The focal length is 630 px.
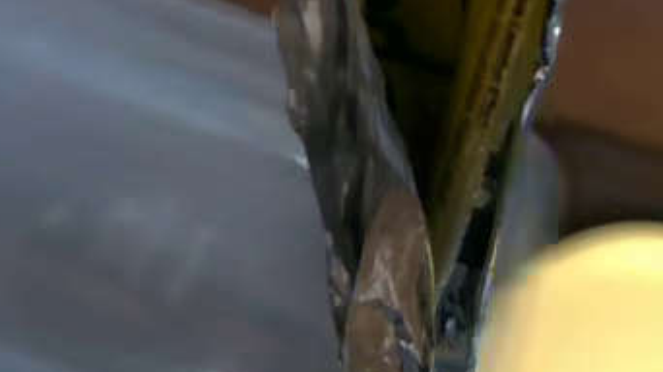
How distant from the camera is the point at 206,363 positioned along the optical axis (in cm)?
25.5

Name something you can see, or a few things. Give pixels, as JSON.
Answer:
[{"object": "snack wrapper", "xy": [421, 74]}]

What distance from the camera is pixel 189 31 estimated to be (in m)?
0.29

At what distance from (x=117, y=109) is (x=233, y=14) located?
0.07 m

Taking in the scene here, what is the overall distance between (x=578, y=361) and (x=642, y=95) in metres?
0.13

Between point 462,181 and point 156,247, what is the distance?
0.20m

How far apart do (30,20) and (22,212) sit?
0.279ft

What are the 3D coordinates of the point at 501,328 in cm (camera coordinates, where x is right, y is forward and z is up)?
(6.9, 25.0, -5.8)

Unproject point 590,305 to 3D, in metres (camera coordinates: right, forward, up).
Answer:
(0.111, 0.263, -0.051)

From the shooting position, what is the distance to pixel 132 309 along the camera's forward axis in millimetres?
258

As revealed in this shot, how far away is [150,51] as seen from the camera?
0.929ft

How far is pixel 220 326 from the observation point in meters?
0.26

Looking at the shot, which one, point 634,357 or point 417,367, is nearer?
point 417,367

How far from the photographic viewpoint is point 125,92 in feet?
0.91

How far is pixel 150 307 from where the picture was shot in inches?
10.20

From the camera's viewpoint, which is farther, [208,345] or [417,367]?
[208,345]

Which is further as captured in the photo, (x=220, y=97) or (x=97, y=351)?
(x=220, y=97)

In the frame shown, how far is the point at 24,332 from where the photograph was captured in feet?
0.83
